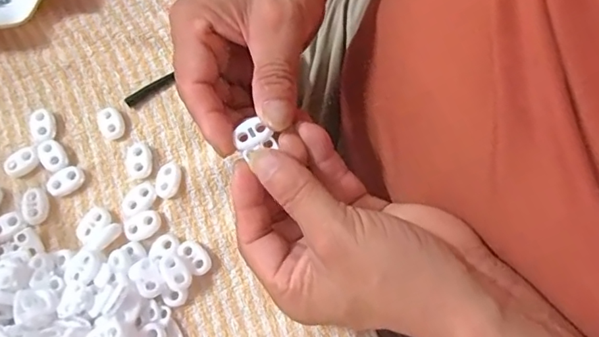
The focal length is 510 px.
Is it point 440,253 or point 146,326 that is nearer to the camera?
point 440,253

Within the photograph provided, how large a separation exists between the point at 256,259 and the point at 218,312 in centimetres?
5.4

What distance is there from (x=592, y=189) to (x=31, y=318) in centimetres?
28.6

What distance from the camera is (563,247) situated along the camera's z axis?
0.228 meters

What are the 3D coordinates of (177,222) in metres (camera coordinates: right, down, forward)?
(-0.074, 0.033, 0.308)

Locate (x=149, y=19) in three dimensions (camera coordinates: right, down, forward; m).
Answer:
(-0.104, -0.104, 0.353)

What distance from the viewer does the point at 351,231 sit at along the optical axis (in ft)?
0.744

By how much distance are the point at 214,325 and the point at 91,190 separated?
4.51 inches

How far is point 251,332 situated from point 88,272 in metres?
0.098

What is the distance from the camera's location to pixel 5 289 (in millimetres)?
279

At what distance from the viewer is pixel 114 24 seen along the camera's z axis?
34.8 cm

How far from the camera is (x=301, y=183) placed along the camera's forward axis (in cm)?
24.4

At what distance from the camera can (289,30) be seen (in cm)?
26.7

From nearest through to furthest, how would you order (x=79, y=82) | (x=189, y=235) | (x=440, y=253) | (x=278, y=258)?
(x=440, y=253) < (x=278, y=258) < (x=189, y=235) < (x=79, y=82)

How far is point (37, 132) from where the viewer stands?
1.060 ft

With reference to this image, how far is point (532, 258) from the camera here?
239 mm

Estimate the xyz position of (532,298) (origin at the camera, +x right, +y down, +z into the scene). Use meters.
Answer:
(0.109, 0.061, 0.237)

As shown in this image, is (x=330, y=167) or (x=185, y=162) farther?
(x=185, y=162)

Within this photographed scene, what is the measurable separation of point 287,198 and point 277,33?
0.087 meters

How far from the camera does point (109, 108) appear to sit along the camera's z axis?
1.083 feet

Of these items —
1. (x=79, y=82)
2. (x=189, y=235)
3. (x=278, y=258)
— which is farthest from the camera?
(x=79, y=82)

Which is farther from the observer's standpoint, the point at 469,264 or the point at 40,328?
the point at 40,328

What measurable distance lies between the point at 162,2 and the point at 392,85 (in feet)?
0.594
